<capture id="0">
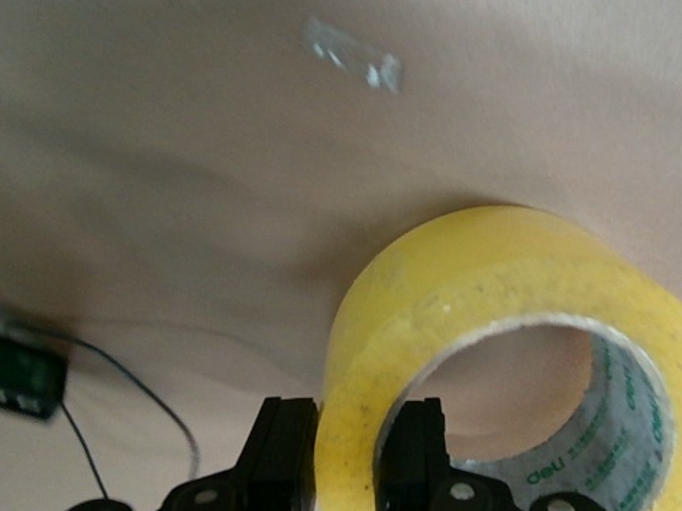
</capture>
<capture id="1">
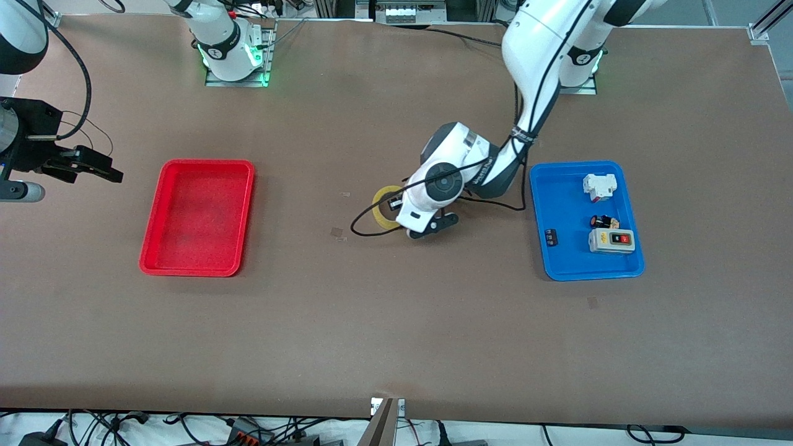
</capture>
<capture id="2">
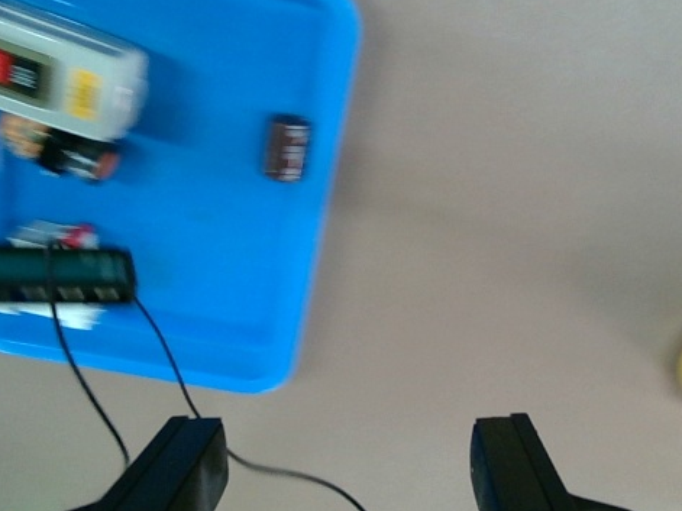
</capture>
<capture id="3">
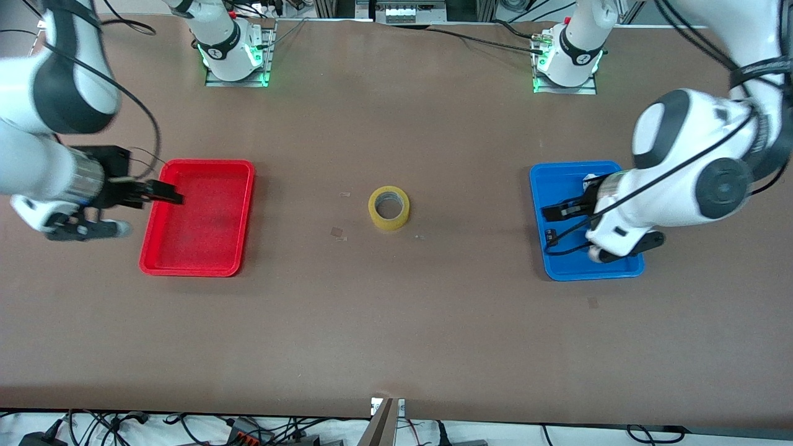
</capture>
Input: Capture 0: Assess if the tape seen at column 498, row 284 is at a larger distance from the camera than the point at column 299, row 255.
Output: nope
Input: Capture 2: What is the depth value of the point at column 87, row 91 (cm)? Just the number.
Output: 35.1
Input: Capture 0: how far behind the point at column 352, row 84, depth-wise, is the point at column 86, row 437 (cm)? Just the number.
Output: 6.5
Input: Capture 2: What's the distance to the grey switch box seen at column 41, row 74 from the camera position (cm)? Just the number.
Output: 34.6
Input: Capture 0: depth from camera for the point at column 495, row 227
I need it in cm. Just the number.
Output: 14.8
